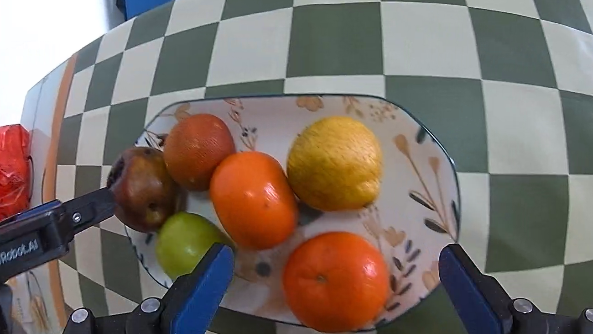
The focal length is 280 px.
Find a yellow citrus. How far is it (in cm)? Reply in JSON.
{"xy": [334, 162], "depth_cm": 14.0}
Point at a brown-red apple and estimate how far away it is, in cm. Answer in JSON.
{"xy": [143, 188], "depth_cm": 15.6}
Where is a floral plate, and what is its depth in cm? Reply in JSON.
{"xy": [428, 151], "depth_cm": 16.6}
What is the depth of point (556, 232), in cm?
16.5
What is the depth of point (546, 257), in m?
0.17
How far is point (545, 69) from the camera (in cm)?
17.9
